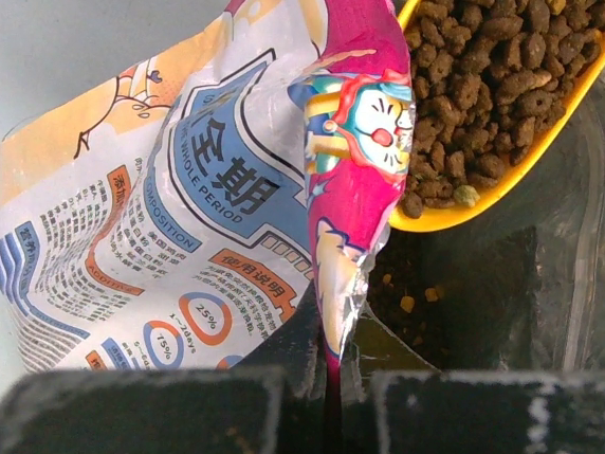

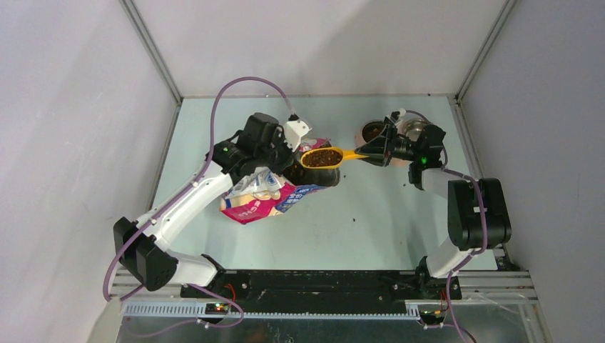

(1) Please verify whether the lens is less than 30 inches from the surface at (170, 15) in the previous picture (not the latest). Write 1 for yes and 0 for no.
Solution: 1
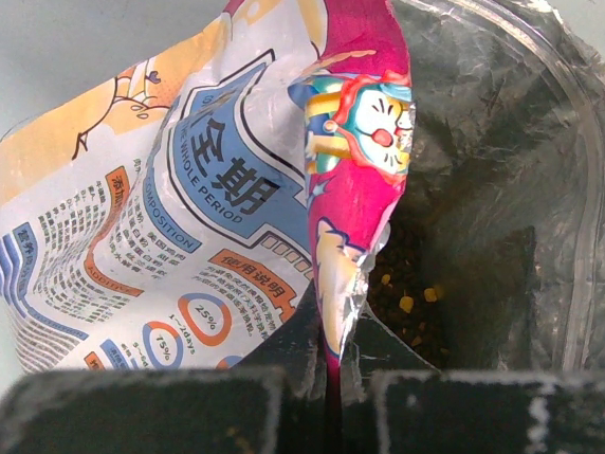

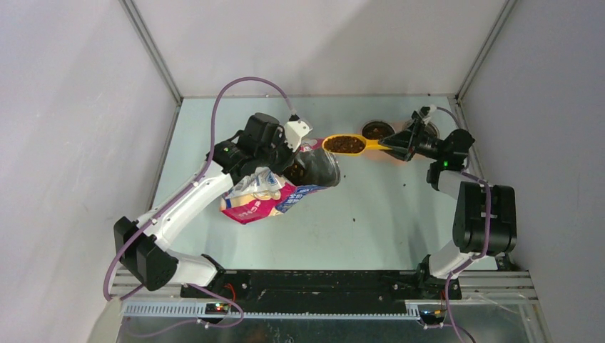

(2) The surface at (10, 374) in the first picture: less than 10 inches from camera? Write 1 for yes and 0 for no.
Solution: 0
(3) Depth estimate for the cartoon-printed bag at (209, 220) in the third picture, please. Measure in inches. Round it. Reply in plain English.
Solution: Measured from the camera, the cartoon-printed bag at (209, 220) in the third picture is 6 inches away.
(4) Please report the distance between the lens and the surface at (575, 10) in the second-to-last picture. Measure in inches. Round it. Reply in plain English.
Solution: The picture puts the surface at (575, 10) in the second-to-last picture at a depth of 13 inches.
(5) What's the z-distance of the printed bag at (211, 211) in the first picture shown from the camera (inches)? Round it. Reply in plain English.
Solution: The depth of the printed bag at (211, 211) in the first picture shown is 6 inches.
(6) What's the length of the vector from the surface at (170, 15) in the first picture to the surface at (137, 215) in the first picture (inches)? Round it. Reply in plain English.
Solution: The real-world distance between the surface at (170, 15) in the first picture and the surface at (137, 215) in the first picture is approximately 11 inches.
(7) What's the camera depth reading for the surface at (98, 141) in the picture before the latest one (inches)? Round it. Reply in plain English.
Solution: The distance from the camera to the surface at (98, 141) in the picture before the latest one is 8 inches.
